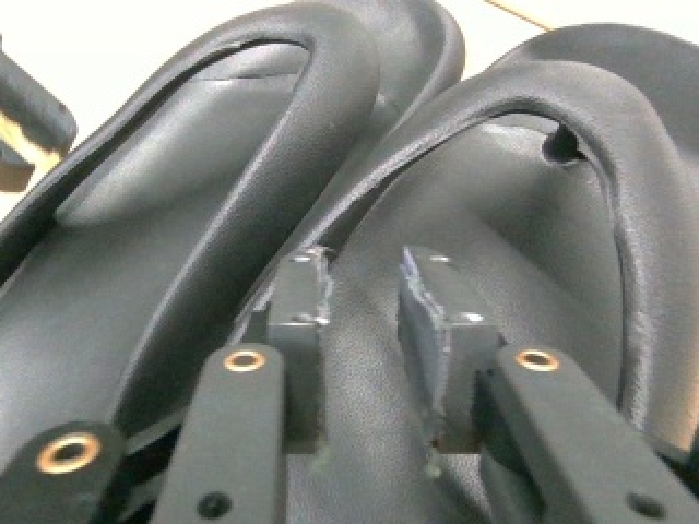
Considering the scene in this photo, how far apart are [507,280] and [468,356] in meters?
0.076

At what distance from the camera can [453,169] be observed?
171 mm

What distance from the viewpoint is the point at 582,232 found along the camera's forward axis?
15.4cm

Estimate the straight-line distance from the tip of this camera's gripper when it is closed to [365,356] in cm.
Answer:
3.8

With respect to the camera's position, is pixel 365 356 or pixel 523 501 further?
pixel 365 356

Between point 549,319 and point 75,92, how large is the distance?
0.257 metres

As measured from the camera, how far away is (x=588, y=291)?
147mm

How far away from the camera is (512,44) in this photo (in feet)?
0.681

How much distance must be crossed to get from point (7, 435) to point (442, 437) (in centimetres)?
13.5

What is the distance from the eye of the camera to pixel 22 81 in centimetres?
17.4

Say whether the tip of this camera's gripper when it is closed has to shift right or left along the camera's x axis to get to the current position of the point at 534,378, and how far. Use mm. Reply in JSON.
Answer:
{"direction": "right", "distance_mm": 23}

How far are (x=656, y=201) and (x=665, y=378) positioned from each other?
4.4 cm

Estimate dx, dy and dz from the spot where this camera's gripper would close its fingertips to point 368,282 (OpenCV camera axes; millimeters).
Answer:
(3, 0, 43)

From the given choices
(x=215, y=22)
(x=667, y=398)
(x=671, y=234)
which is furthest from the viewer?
(x=215, y=22)

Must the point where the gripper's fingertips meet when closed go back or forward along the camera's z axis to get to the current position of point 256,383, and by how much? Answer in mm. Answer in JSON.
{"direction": "back", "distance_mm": 47}

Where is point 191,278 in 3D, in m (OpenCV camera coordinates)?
(-0.043, 0.004, 0.127)

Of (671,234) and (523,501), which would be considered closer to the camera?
(523,501)

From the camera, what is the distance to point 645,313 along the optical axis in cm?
10.5

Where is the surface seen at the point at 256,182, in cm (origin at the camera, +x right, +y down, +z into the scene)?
(-2.5, -2.1, 12.6)

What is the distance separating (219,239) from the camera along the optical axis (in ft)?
0.414

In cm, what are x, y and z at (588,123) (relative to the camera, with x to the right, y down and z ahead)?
(5.5, -3.2, 11.3)

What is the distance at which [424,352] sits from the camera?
0.287 feet

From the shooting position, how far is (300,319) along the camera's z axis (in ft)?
0.252

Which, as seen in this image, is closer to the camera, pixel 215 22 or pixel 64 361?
pixel 64 361

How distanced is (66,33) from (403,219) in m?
0.253

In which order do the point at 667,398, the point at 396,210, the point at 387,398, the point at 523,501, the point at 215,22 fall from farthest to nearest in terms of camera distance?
1. the point at 215,22
2. the point at 396,210
3. the point at 387,398
4. the point at 667,398
5. the point at 523,501

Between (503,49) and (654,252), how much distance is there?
0.443 ft
